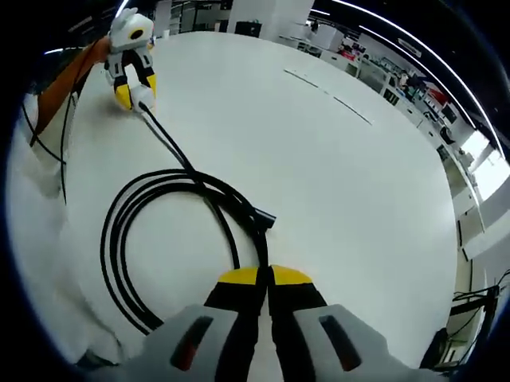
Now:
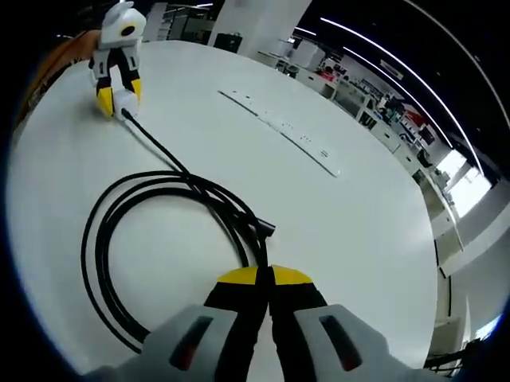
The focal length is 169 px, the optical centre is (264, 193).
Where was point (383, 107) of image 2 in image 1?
[405, 85]
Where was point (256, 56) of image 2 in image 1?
[278, 39]
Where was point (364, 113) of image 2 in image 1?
[387, 90]
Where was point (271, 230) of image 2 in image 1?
moved
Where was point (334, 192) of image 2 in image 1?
[372, 129]
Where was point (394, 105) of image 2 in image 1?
[416, 83]
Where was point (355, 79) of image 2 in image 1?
[376, 57]
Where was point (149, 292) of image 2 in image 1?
[306, 149]
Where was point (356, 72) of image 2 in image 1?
[375, 50]
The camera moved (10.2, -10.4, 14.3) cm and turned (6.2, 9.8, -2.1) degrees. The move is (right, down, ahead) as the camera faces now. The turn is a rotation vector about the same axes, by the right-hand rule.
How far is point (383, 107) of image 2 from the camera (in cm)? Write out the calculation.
Match in image 1: (405, 85)
Lens distortion: too large to triangulate
Estimated depth ≈ 388.6 cm
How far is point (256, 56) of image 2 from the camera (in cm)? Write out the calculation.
Match in image 1: (278, 39)
Lens distortion: too large to triangulate
Estimated depth ≈ 208.4 cm
